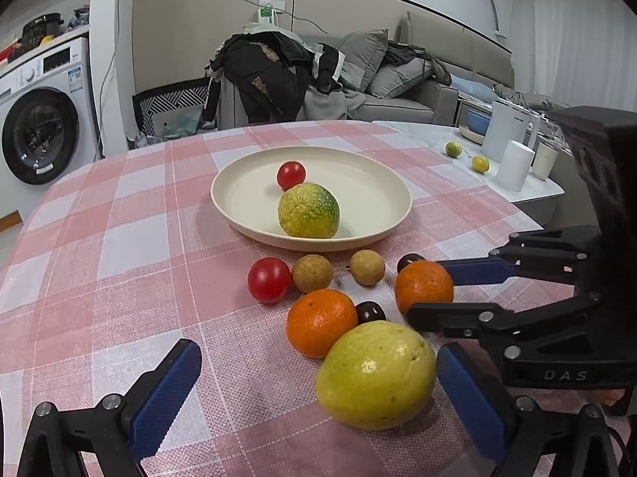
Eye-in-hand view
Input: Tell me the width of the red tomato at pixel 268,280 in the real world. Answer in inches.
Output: 1.3 inches
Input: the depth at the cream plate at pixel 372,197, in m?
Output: 0.349 meters
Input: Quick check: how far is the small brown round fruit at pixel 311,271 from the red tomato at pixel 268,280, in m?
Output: 0.033 meters
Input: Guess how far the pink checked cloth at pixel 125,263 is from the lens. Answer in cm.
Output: 23.6 centimeters
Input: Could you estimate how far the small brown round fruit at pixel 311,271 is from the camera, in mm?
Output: 213 millimeters
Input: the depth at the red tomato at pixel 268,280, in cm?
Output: 20.5 centimeters
